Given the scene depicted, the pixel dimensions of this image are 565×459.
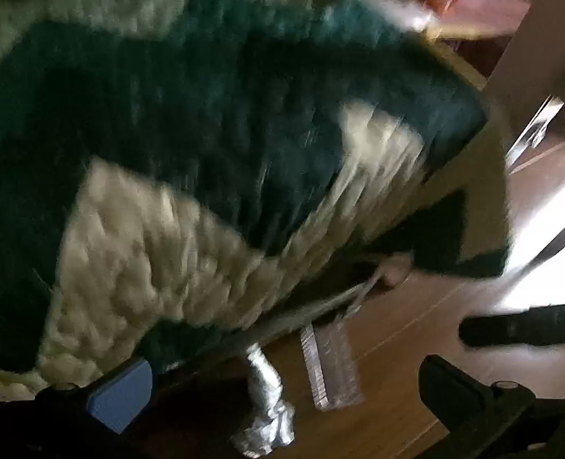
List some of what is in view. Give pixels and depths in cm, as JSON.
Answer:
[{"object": "floor", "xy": [402, 379], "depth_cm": 54.7}, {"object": "foil", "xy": [266, 413], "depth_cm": 45.7}]

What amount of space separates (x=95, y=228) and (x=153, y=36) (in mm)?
173

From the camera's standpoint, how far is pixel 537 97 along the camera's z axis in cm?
34.9

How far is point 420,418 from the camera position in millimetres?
519

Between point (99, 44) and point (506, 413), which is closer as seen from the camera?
point (506, 413)

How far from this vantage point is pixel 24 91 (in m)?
0.220

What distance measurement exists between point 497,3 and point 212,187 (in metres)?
1.125

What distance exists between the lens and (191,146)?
21.2 cm

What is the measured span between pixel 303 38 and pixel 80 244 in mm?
228

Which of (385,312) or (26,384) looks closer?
(26,384)

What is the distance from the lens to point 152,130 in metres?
0.214

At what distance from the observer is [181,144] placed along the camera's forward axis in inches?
8.35

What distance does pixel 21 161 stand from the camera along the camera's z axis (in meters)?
0.188

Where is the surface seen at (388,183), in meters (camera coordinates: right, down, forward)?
(0.071, -0.031, 0.273)

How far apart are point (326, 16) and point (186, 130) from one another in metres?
0.196

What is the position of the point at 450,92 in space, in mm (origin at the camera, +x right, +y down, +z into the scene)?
(132, -110, 299)

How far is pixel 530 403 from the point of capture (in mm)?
80
